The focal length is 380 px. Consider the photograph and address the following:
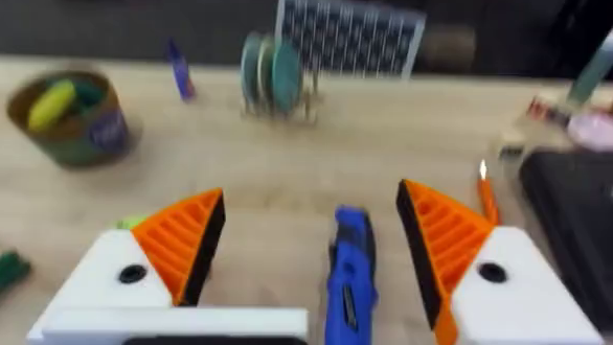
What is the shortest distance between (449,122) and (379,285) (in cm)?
31.8

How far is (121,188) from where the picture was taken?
546 mm

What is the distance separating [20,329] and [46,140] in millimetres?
233

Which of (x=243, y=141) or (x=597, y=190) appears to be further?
(x=243, y=141)

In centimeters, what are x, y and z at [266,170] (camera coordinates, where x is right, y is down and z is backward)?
(-6.0, -0.2, -56.7)

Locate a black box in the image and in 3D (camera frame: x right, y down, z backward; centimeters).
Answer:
(585, 227), at (31.7, 6.3, -43.8)

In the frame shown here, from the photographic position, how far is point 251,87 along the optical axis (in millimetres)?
586

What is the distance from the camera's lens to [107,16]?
8.706ft

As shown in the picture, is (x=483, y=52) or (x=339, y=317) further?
(x=483, y=52)

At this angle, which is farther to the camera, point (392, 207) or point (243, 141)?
point (243, 141)

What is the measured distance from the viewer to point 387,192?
541 millimetres

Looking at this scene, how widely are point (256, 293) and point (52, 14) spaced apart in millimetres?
3085

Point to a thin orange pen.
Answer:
(485, 190)

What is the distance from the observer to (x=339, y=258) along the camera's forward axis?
0.44 metres

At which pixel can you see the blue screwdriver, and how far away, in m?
(352, 269), 0.428 m

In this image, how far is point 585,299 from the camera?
409 mm

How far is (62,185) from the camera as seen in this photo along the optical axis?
0.55 meters

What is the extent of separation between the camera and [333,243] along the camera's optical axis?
490mm

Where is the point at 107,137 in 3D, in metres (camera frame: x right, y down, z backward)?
(-0.288, -0.051, -0.549)

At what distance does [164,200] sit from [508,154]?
20.28 inches
